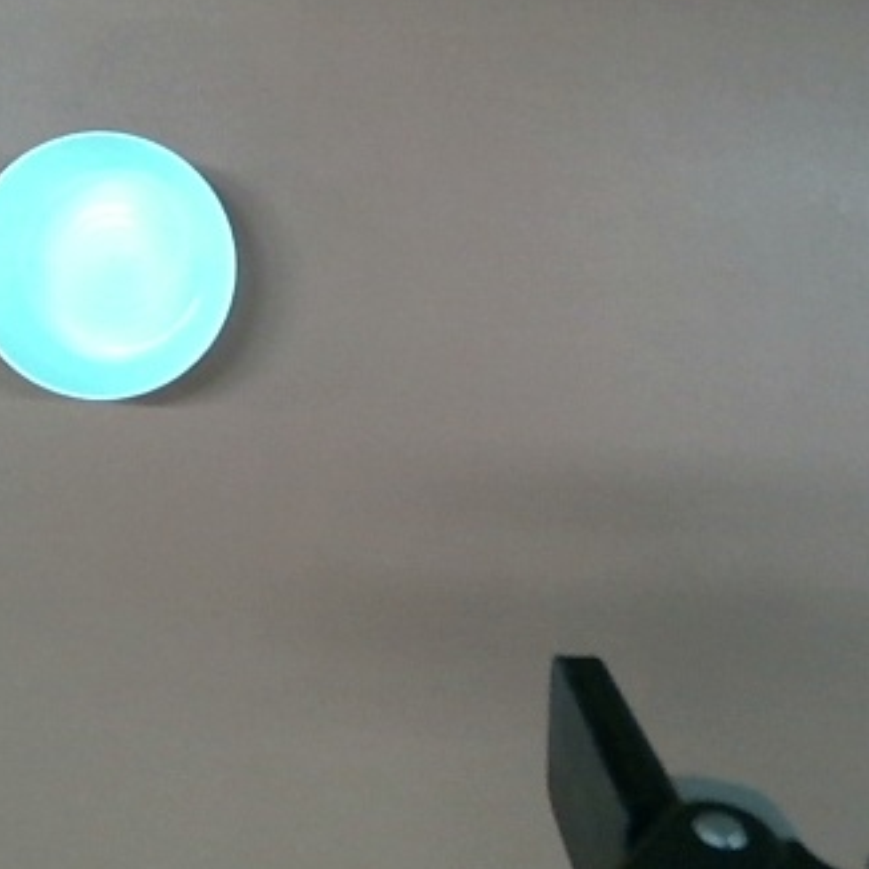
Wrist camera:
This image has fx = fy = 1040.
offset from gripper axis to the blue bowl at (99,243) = 9.3 centimetres left; 4.9 centimetres up
